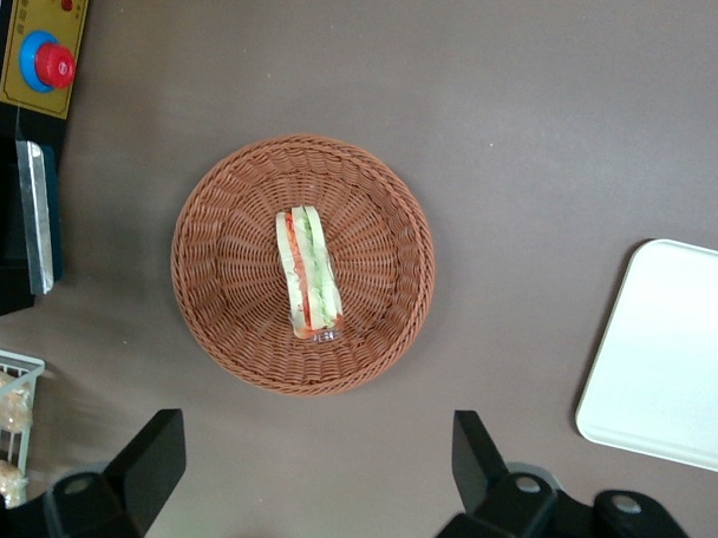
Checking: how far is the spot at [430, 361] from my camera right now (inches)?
22.7 in

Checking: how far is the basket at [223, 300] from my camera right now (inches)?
22.0 in

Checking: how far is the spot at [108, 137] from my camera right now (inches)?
21.3 in

